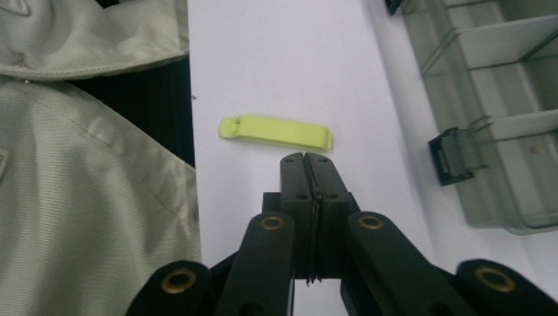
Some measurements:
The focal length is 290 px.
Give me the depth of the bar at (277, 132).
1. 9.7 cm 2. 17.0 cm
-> 2.
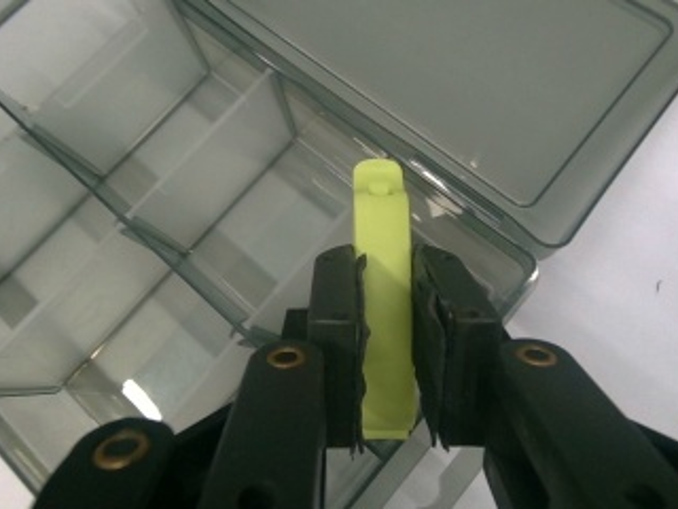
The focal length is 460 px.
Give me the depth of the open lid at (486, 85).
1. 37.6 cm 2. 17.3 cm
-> 2.
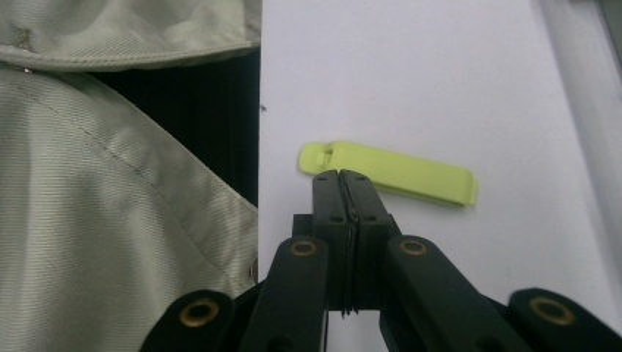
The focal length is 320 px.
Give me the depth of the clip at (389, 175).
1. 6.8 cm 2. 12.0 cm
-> 2.
